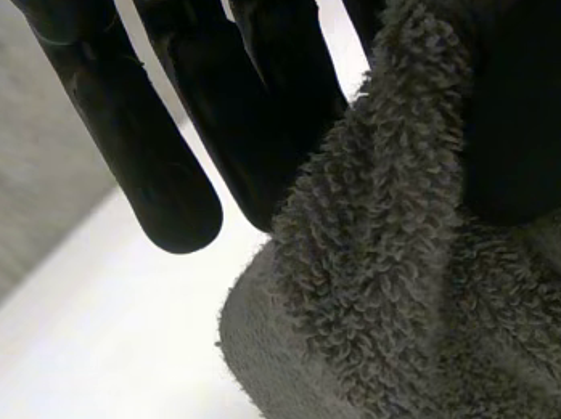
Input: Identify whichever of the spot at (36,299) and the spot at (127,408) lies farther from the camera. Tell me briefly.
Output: The more distant is the spot at (36,299).
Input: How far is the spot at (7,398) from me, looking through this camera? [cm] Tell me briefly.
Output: The spot at (7,398) sits about 39.4 cm away.
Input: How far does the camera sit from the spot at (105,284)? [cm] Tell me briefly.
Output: It's 44.2 cm away.
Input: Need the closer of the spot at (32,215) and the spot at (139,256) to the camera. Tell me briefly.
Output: The spot at (139,256).
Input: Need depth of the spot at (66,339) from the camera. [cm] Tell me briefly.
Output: Estimated at 40.6 cm.
